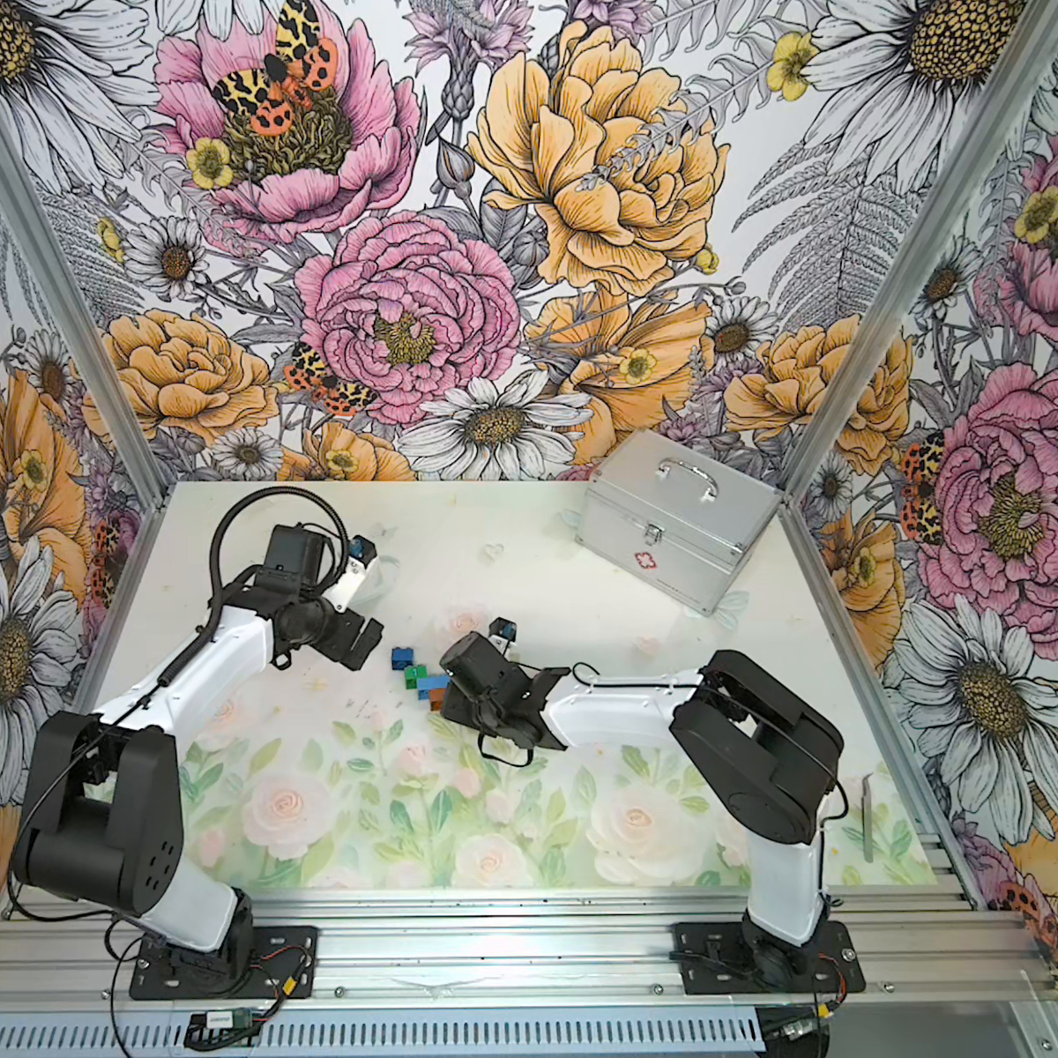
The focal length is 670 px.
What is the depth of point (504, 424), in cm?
117.6
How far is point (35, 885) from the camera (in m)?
0.459
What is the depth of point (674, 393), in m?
1.122
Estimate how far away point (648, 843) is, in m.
0.850
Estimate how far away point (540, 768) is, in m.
0.903
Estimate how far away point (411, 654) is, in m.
0.992
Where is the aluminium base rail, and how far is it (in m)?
(375, 946), 1.160 m
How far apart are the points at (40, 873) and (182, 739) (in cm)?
11.9
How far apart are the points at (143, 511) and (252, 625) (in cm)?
76.4
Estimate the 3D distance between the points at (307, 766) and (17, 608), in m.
0.436
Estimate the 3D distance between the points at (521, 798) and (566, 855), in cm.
8.7
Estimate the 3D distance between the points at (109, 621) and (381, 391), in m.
0.591
